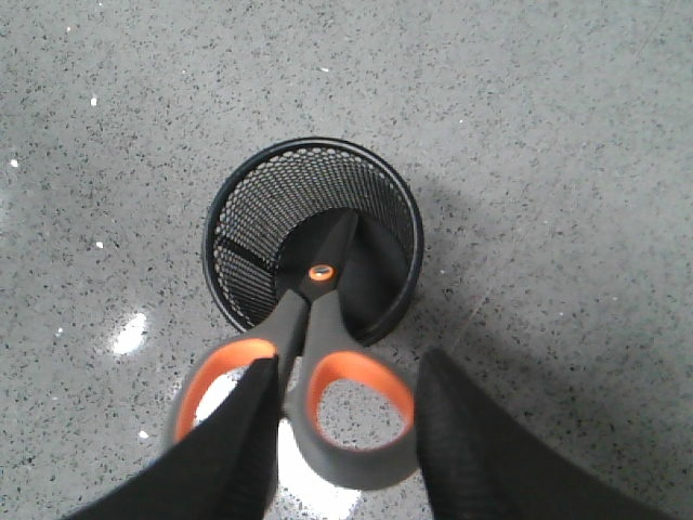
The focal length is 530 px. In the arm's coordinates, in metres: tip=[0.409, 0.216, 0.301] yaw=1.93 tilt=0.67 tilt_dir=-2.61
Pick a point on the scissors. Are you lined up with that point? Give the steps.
Scissors: pixel (304, 325)
Where the gripper would land if lowered straight down: (359, 394)
Gap right in the image ≈ -0.017 m
Gap up in the image ≈ 0.020 m
Image right, in the arm's axes = (cos(yaw), sin(yaw)) = (cos(1.93), sin(1.93)) = (-0.352, 0.936)
Image up, in the arm's axes = (-sin(yaw), cos(yaw)) = (-0.936, -0.352)
Move = gap right × image right + gap up × image up = -0.017 × (-0.352, 0.936) + 0.020 × (-0.936, -0.352) = (-0.013, -0.023) m
New position = tip + move = (0.409, 0.216) + (-0.013, -0.023) = (0.396, 0.193) m
Distance to move = √((-0.013)² + (-0.023)²) = 0.026 m
Lined up (within 0.02 m)? 0.026 ≥ 0.02, so no
